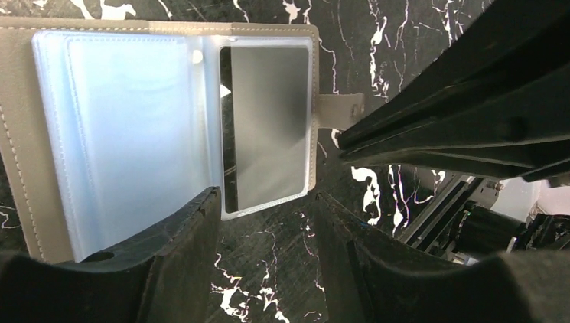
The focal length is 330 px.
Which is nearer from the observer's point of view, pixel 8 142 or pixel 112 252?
pixel 112 252

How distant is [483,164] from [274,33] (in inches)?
4.84

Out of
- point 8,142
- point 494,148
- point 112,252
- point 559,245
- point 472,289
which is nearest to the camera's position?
point 472,289

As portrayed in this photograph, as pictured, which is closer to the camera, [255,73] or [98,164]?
[98,164]

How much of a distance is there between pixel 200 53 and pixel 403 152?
104 mm

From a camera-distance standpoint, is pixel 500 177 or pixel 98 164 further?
pixel 500 177

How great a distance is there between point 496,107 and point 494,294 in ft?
0.312

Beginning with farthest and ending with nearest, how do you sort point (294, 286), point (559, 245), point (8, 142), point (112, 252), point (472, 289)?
point (559, 245), point (294, 286), point (8, 142), point (112, 252), point (472, 289)

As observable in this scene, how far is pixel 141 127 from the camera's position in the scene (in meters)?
0.140

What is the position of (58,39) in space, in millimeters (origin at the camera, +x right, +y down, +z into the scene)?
(-82, -44, 115)

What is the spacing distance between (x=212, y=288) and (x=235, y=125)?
0.104 metres

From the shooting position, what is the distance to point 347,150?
0.168 m

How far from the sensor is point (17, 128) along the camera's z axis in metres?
0.119

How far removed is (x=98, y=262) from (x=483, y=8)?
1.261 ft

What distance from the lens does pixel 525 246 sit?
355 mm

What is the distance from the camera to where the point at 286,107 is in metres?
0.182

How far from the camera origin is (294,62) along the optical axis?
0.583ft

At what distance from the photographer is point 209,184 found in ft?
0.559

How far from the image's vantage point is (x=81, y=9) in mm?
122

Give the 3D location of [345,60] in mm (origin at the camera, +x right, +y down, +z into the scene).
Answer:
(40, -67, 222)

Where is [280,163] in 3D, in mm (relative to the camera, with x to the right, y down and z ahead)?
(-3, 1, 190)

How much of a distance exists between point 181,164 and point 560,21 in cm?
14.7

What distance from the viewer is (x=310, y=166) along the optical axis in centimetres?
20.9
